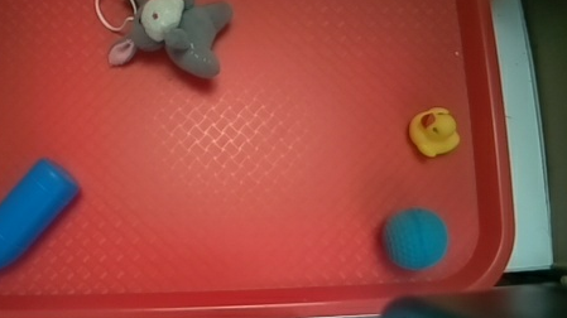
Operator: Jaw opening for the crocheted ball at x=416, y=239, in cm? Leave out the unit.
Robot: 4.0
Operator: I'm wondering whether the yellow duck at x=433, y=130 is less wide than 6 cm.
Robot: Yes.
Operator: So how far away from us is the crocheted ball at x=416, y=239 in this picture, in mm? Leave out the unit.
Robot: 257
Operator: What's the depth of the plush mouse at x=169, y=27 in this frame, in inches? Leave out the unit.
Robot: 9.8
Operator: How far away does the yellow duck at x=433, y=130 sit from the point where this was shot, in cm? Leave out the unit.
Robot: 27.7
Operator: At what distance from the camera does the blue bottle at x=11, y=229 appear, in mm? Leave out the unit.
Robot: 254
